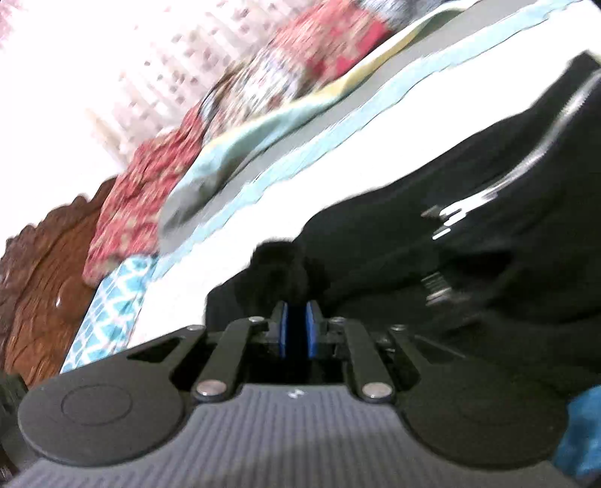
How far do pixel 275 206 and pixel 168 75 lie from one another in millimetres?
1208

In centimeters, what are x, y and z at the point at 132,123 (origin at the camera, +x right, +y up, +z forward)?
(-91.4, 67.7, 129.4)

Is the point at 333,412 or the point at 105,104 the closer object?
the point at 333,412

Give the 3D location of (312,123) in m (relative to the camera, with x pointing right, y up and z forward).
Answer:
(0.038, 0.250, 0.549)

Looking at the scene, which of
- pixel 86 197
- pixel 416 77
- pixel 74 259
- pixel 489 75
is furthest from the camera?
pixel 86 197

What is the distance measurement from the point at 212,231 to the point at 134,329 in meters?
0.391

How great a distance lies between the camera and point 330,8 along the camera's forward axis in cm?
51.1

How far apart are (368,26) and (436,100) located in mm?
400

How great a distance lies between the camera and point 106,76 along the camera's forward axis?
1.083 meters

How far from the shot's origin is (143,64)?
3.521 ft

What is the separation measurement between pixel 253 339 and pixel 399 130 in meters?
0.316

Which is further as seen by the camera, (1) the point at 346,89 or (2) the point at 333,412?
(1) the point at 346,89

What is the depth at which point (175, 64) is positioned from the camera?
1089 millimetres

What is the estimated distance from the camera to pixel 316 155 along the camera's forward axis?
453 millimetres

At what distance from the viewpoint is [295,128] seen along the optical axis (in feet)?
1.945

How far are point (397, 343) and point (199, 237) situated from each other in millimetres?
662

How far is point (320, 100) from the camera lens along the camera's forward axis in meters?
0.536

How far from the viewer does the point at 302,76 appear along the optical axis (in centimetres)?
57.1

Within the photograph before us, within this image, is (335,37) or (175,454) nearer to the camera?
(175,454)

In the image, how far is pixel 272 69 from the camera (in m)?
0.615

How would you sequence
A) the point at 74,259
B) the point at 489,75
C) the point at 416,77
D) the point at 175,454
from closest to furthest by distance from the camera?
the point at 175,454
the point at 489,75
the point at 416,77
the point at 74,259

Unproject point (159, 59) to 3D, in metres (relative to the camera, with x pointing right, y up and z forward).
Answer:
(-0.677, 0.922, 1.065)

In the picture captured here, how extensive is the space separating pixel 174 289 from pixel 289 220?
36.7 cm
